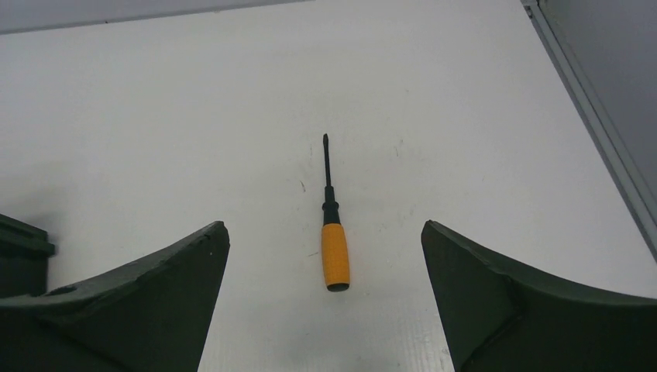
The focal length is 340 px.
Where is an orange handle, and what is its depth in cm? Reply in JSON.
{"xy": [334, 240], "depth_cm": 28.3}
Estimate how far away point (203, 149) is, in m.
0.357
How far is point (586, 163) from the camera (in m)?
0.320
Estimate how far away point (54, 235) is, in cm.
32.4
